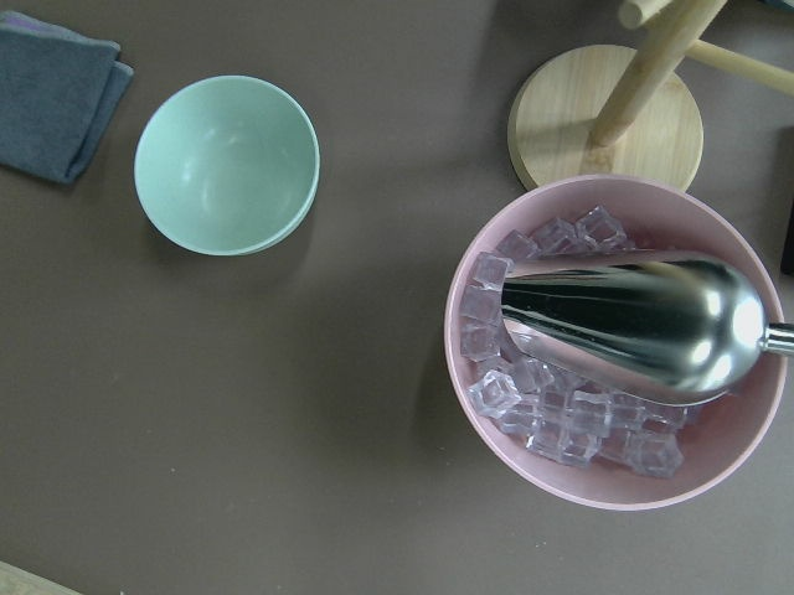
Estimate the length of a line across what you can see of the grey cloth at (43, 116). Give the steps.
Actual size ≈ 12.8 cm
Edge pixels: (26, 171), (70, 31)
Apparent size = √((70 - 26)² + (171 - 31)²) = 147 px
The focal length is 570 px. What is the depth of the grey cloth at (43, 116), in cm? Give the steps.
Distance = focal length · actual size / apparent size = 570 · 12.8 / 147 = 49.6 cm
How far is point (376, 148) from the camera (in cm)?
46.8
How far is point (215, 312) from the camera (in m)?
0.452
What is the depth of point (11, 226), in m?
0.471
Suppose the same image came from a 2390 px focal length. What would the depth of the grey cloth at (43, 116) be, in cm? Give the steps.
Distance = focal length · actual size / apparent size = 2390 · 12.8 / 147 = 208.1 cm
